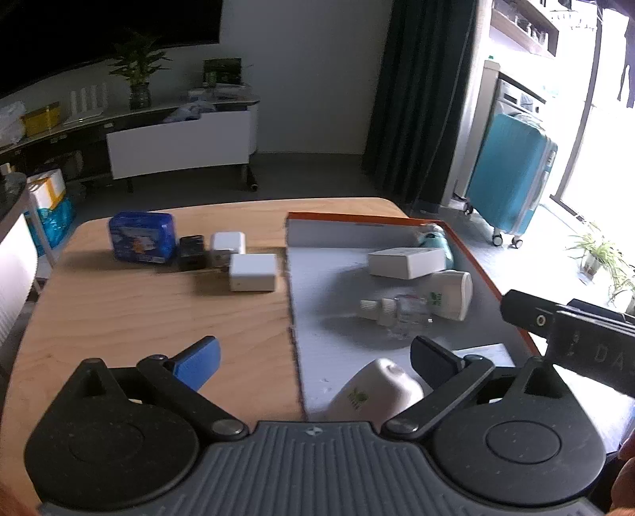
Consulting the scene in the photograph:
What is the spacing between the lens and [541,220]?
1.567 meters

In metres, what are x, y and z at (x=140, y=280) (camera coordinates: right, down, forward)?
(-0.186, 0.001, 0.275)

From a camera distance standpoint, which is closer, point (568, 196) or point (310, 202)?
point (310, 202)

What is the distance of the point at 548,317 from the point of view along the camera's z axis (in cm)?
11.5

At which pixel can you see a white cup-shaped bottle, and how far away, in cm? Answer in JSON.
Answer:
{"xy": [453, 294], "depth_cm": 25.4}

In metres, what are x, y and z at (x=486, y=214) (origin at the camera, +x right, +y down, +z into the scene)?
(0.750, -0.288, 1.171)

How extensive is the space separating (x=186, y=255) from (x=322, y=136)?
1.317 m

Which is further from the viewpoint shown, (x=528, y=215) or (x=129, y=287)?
(x=528, y=215)

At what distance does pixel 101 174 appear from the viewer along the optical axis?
37.86 inches

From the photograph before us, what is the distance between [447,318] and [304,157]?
137.3 centimetres

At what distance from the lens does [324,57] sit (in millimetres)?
1113

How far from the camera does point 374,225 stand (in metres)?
0.353

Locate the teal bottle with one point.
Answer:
(437, 242)

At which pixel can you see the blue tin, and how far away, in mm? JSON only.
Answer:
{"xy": [142, 237], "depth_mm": 276}

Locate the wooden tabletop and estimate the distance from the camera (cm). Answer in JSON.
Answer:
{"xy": [139, 318], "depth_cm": 23.9}

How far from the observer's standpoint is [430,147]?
1026 millimetres

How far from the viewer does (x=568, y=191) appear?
1613 mm

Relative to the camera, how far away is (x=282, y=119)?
1.290 metres

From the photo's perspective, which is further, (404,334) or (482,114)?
(482,114)

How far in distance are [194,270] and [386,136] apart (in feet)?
4.044

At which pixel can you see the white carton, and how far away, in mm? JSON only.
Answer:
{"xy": [407, 262], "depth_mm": 263}

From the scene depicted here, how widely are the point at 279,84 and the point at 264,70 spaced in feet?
0.331

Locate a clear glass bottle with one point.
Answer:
(397, 312)
